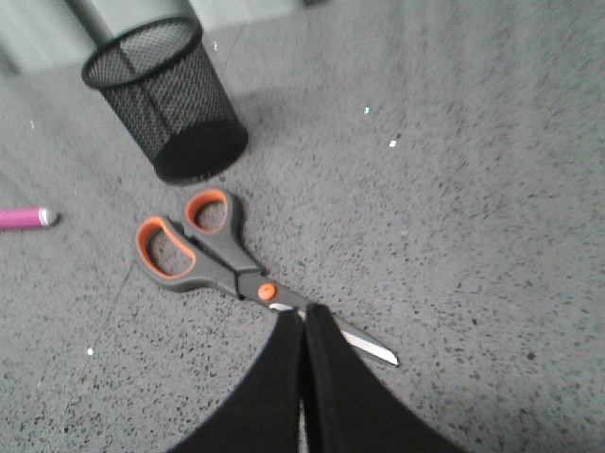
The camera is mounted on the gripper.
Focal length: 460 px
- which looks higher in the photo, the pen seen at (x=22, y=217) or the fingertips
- The pen seen at (x=22, y=217) is higher in the photo.
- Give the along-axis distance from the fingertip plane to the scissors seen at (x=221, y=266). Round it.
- Looks like 15 cm.
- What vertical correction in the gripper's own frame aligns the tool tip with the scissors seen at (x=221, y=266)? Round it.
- The gripper should go 6 cm down.
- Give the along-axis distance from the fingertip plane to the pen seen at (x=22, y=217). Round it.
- Looks like 26 cm.
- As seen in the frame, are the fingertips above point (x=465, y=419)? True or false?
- True.
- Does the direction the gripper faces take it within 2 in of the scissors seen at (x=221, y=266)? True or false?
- False.
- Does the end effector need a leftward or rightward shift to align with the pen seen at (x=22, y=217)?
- Easy: left.
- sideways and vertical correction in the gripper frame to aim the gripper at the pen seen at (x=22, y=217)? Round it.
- It's 23 cm left and 6 cm down in the gripper's frame.
